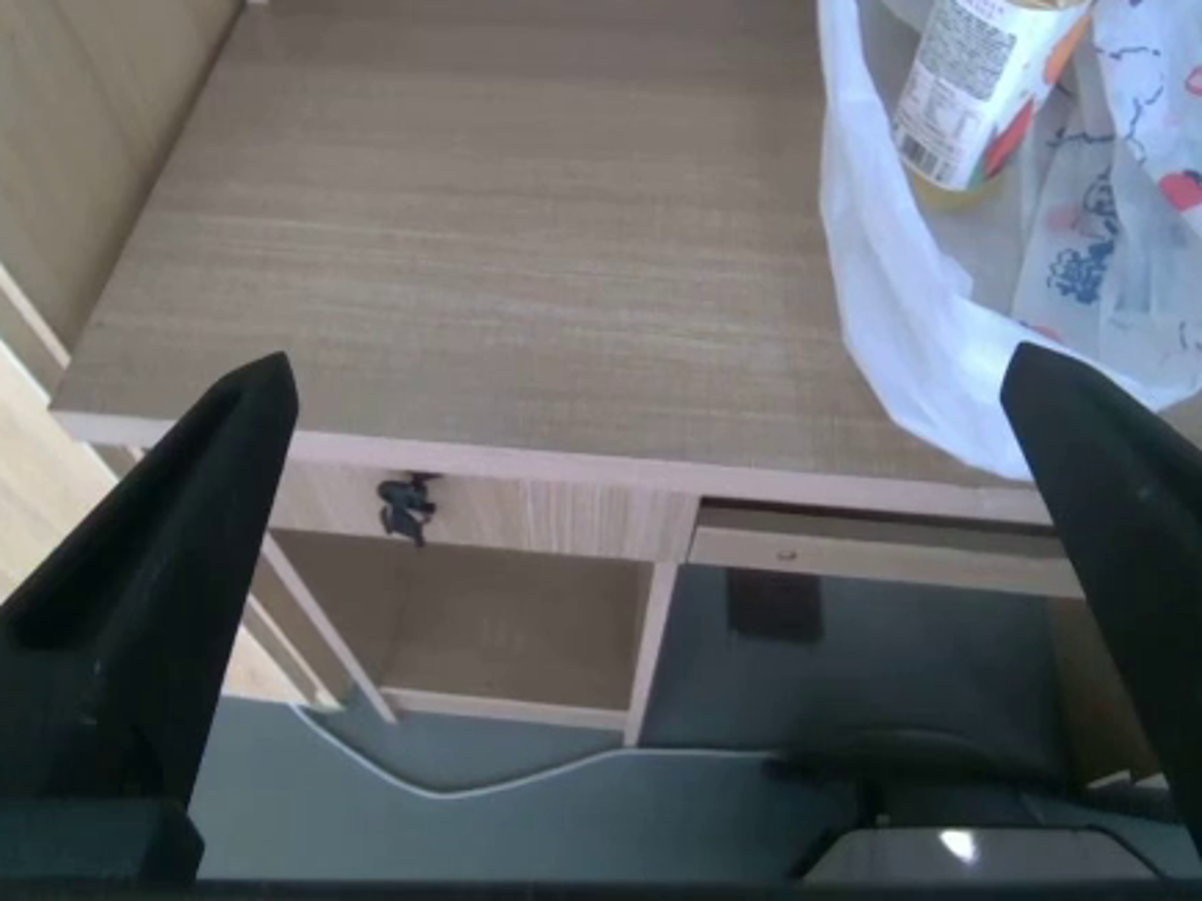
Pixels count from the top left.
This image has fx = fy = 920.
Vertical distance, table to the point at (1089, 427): 26.7 cm
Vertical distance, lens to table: 35.9 cm
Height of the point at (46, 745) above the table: 28.5 cm
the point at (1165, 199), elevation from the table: 5.1 cm
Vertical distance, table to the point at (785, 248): 0.0 cm
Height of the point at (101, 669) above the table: 28.1 cm
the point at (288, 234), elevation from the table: 0.0 cm
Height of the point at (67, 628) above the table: 27.5 cm
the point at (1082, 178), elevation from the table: 1.9 cm
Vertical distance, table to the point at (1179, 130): 5.7 cm
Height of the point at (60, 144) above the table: 5.3 cm
